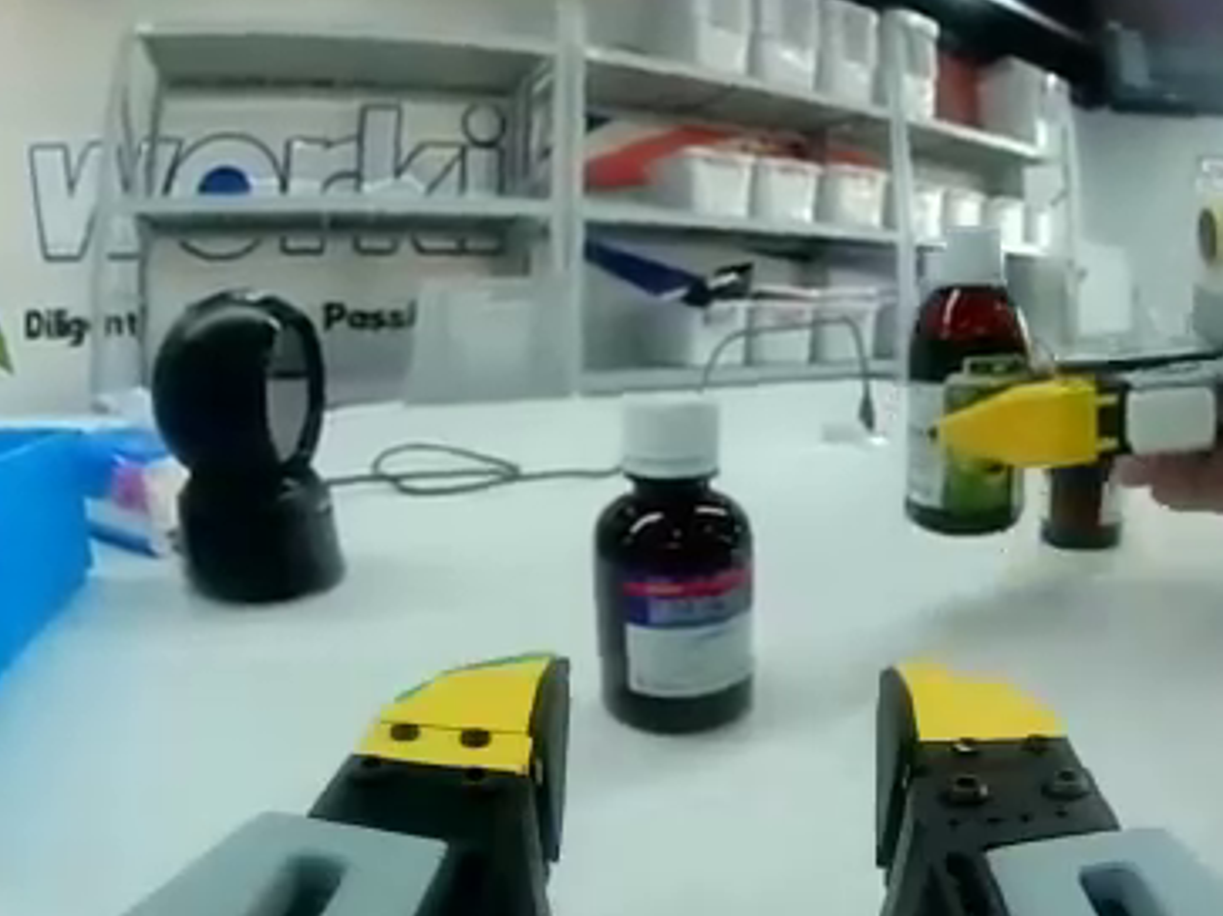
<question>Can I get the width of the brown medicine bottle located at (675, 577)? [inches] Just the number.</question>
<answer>1.8</answer>
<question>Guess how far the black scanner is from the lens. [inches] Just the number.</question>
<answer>10.1</answer>
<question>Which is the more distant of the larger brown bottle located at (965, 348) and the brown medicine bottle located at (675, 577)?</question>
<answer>larger brown bottle</answer>
